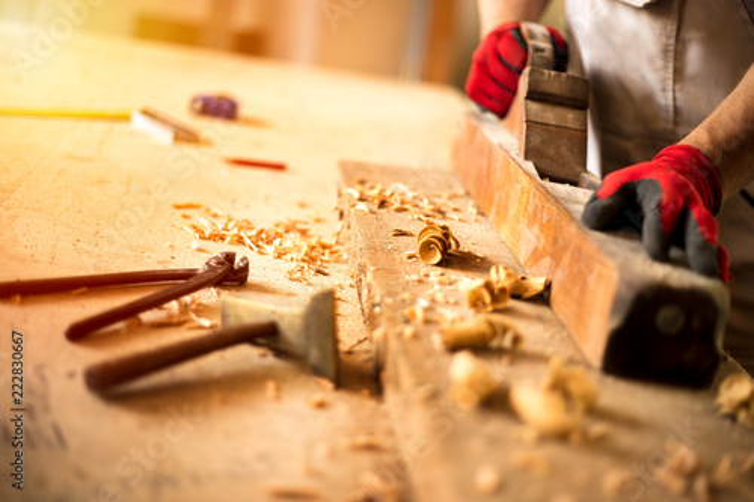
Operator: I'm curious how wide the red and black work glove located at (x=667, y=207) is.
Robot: Approx. 10.8cm
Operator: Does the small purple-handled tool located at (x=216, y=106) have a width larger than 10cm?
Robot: No
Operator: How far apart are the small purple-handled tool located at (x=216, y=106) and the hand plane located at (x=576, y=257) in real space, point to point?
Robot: Approx. 99.1cm
